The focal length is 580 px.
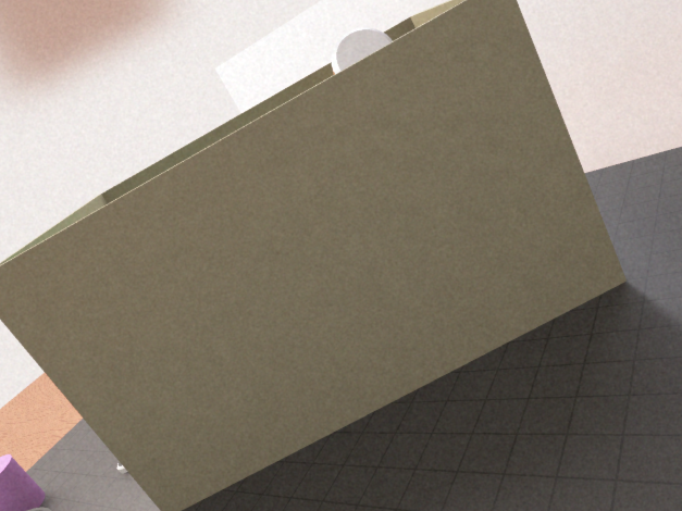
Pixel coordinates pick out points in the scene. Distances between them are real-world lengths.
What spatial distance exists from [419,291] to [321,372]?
90 mm

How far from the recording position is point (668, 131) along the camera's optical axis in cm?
72.2

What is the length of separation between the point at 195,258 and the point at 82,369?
0.112 m

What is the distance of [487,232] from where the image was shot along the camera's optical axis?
38.5 centimetres

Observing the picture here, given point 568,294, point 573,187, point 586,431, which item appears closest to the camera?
point 586,431

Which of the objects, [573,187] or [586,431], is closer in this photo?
[586,431]

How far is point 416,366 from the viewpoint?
41.3cm

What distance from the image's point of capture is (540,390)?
0.354 m

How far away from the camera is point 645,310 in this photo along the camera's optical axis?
370 millimetres

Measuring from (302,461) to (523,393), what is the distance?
0.534 ft

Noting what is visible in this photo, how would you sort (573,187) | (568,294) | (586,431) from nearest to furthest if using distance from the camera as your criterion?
(586,431)
(573,187)
(568,294)

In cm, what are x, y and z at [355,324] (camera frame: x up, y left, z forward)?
(-4.8, -1.0, 39.8)

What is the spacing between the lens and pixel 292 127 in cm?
35.3

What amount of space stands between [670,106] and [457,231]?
1.600 feet

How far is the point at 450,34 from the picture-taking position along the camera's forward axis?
1.128ft

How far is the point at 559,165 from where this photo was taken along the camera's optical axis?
37.5 cm

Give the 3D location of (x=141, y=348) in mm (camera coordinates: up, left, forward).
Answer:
(-63, 135, 390)

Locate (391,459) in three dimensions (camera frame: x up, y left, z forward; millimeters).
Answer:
(-130, -32, 368)

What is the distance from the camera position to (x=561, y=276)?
0.401 metres

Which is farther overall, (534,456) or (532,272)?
(532,272)

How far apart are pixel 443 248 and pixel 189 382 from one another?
0.198 metres

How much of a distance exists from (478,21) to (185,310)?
0.259 m

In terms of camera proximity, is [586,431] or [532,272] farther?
[532,272]
